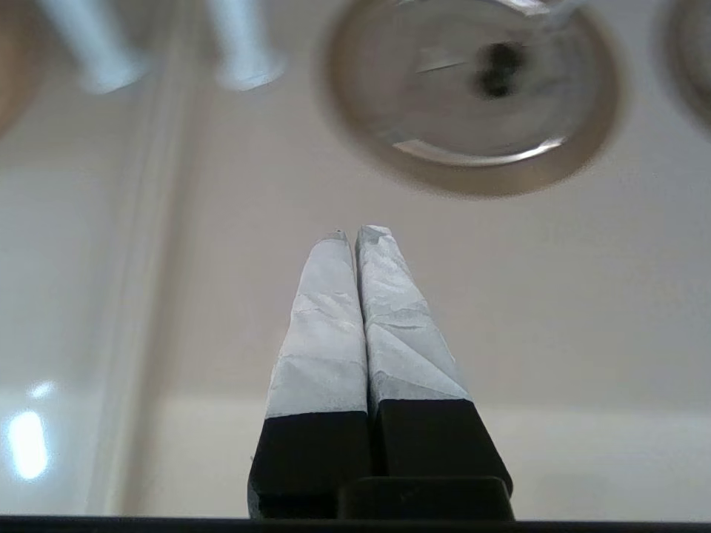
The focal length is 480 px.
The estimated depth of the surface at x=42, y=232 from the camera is 44.1 centimetres.
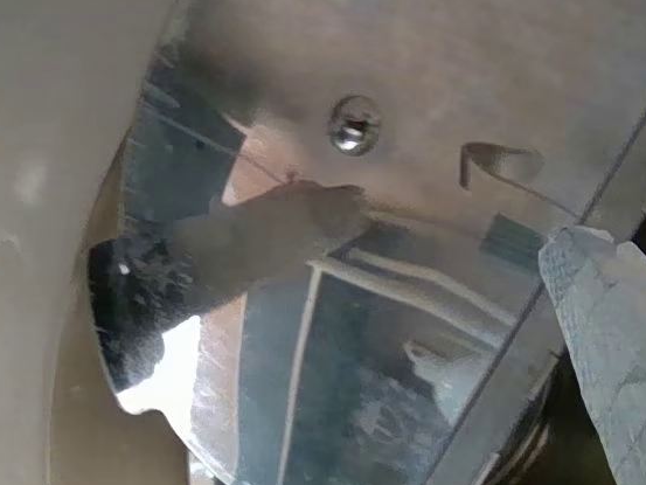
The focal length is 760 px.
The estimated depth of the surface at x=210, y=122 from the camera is 12.5 centimetres.
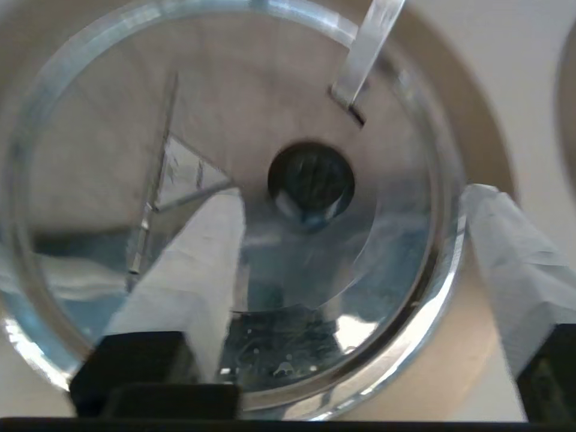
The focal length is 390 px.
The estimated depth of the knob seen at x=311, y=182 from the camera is 19.6 centimetres.
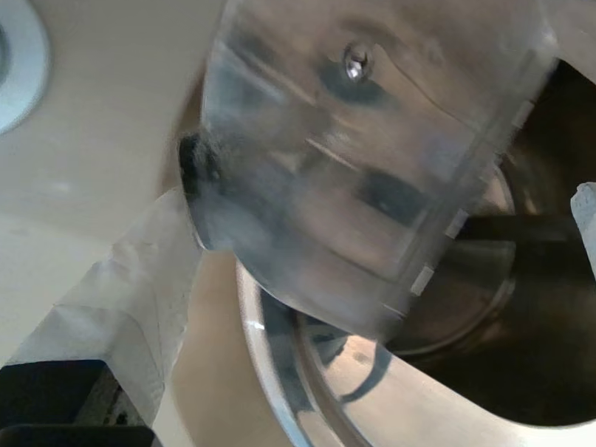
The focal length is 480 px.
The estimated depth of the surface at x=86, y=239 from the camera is 17.8 centimetres.
